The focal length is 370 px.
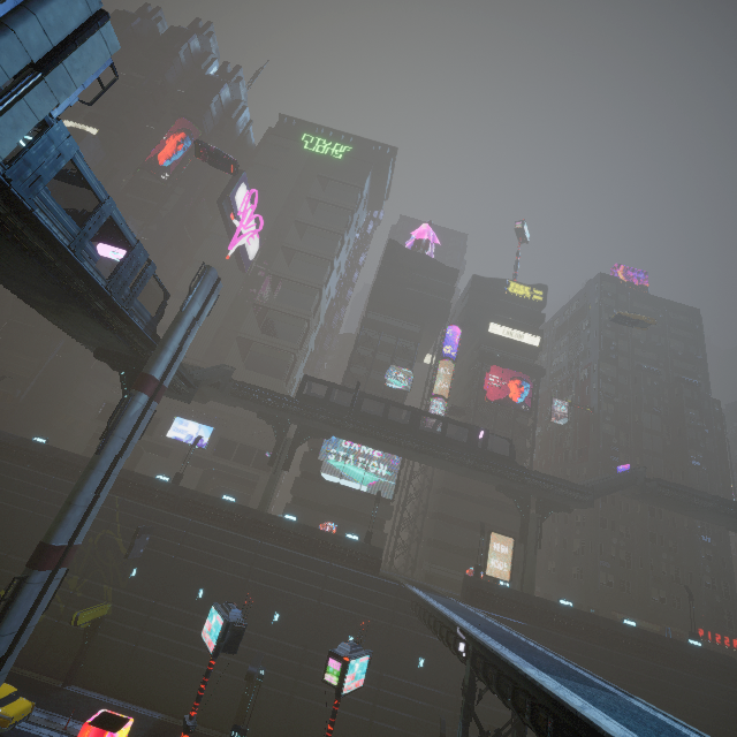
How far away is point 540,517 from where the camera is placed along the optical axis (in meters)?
35.8

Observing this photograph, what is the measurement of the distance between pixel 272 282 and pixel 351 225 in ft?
65.3

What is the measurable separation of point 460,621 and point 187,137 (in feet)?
278

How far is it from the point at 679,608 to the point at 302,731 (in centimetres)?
4365

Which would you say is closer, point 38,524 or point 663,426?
point 38,524

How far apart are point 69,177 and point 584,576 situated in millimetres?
56691

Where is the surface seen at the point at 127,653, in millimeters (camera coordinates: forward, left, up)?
(26672, 17462, -20629)

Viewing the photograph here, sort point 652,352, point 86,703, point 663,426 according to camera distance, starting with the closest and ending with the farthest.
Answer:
point 86,703 → point 663,426 → point 652,352

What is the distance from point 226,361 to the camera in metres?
52.4

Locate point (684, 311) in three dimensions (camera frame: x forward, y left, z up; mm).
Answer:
(59875, -51362, 9262)

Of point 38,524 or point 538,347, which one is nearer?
point 38,524

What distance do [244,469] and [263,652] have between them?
73.6 feet

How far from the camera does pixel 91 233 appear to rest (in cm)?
1553

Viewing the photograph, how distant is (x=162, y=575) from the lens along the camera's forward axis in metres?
29.0

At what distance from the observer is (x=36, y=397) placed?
47.5 meters

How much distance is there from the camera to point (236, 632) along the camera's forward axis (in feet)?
57.1

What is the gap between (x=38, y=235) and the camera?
13.6 metres

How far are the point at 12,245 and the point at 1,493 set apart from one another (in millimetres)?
27663

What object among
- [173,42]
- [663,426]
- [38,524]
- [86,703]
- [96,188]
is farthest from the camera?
[173,42]

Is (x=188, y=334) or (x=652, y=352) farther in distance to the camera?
(x=652, y=352)

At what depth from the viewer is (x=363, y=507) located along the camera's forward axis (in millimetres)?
42344

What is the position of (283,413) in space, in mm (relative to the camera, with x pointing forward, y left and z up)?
(37031, 8506, -4571)

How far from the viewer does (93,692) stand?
25.6 meters
